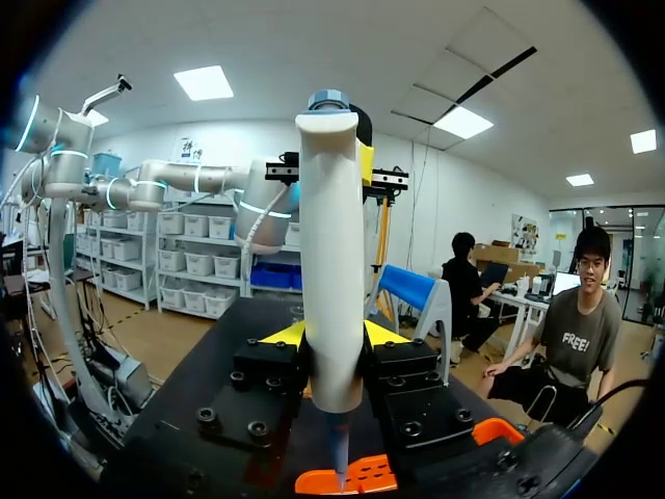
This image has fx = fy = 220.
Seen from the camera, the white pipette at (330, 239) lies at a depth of 0.08 meters.
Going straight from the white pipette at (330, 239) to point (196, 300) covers 2.51 meters.
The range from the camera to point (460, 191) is 3.09 meters.
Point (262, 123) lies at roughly 2.55 meters from the camera.
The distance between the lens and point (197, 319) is 2.04 meters.
